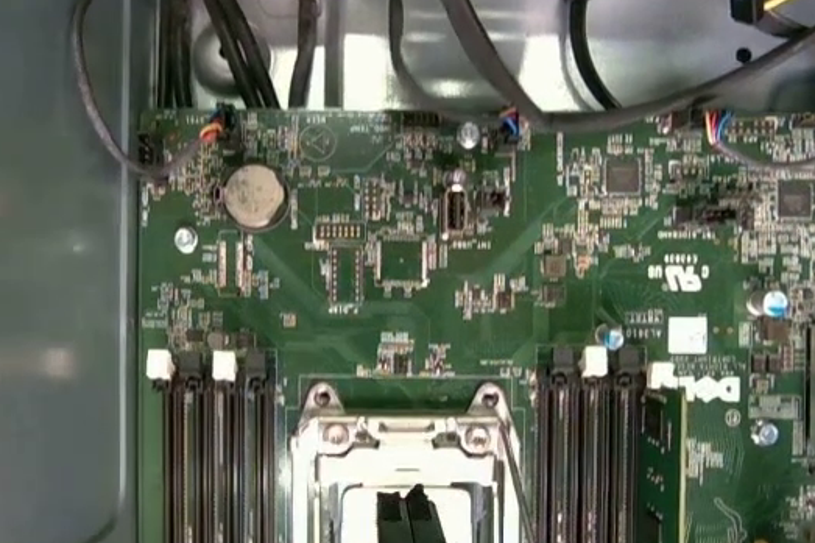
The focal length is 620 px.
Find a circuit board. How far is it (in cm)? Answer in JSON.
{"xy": [401, 259], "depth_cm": 20.7}
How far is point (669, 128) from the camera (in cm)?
20.5
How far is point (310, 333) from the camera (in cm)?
20.7
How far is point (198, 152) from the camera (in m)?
0.207
